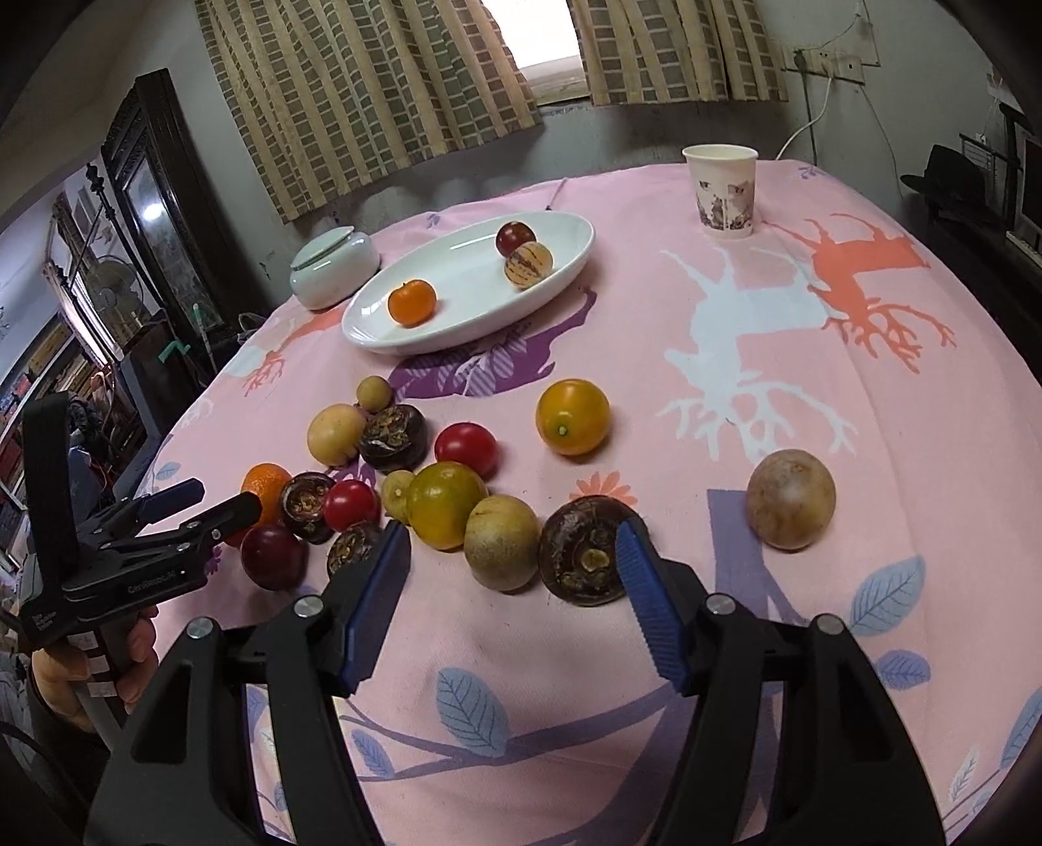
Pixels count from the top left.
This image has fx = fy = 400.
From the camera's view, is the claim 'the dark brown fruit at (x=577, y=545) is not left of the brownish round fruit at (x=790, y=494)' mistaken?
yes
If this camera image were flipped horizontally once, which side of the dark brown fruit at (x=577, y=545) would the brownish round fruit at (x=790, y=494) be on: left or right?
left
